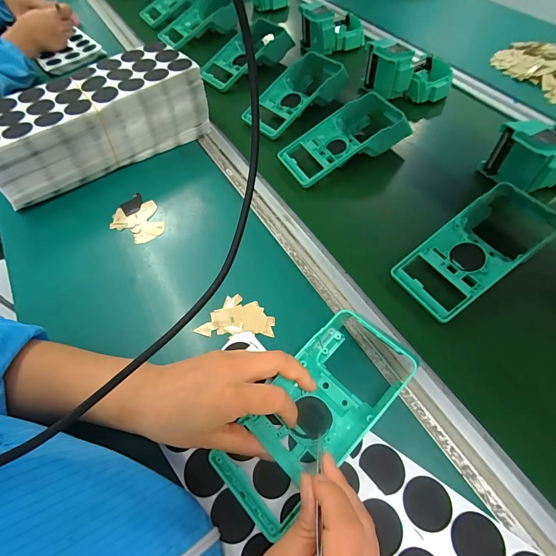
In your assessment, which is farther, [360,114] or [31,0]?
[31,0]

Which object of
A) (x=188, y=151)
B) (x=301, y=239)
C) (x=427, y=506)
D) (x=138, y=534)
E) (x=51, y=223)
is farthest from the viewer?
(x=188, y=151)

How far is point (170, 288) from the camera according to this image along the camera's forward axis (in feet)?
1.289

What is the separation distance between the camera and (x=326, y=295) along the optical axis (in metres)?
0.371

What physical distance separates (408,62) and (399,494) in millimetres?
580

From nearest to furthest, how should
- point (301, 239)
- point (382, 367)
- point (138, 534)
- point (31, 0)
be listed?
1. point (138, 534)
2. point (382, 367)
3. point (301, 239)
4. point (31, 0)

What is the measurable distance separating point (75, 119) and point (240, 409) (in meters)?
0.408

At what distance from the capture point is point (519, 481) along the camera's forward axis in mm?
272

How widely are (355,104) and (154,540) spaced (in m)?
0.541

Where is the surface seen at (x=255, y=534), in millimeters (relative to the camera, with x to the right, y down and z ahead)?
(-17, 189, 245)

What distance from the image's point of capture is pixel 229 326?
353mm

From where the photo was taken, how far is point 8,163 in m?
0.402

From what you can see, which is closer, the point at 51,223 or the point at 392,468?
the point at 392,468

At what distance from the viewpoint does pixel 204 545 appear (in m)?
0.215

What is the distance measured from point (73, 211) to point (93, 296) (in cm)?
15.4

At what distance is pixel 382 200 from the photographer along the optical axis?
0.455m

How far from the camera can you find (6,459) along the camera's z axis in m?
0.168

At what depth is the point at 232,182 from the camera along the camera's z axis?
0.479 meters

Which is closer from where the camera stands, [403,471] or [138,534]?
[138,534]

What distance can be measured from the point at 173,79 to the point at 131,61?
0.278 ft

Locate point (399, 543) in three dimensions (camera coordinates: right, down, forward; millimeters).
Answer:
(87, 189, 237)

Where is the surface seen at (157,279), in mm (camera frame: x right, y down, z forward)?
(-144, 2, 397)

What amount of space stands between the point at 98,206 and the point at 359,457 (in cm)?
44.8
